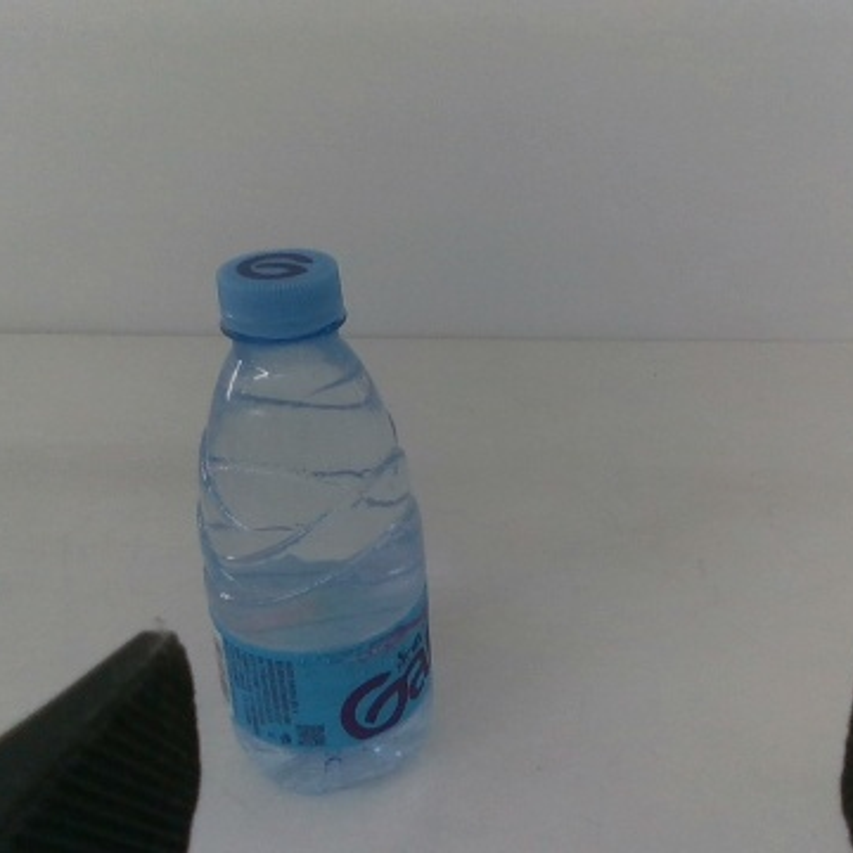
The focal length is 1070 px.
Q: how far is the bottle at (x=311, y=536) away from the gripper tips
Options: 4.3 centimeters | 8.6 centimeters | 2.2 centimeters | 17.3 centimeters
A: 17.3 centimeters
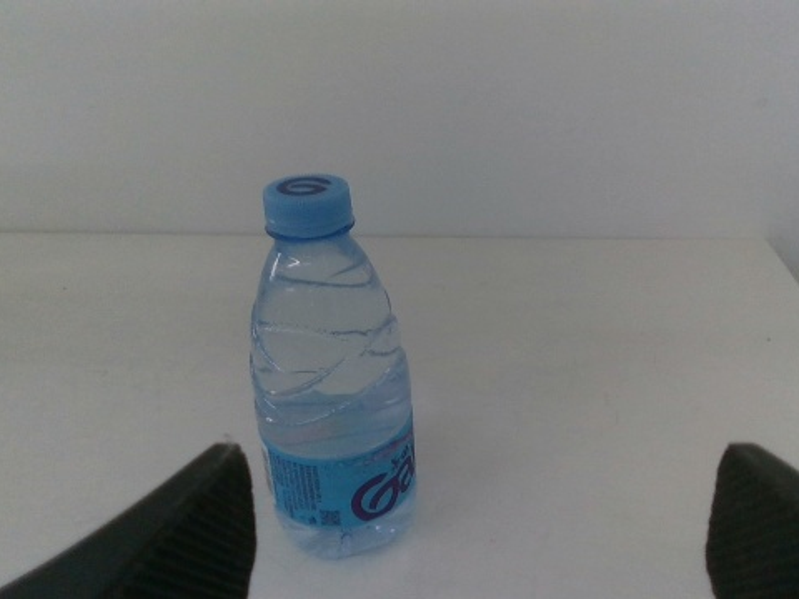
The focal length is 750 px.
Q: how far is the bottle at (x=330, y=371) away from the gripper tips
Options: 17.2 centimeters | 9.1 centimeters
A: 17.2 centimeters
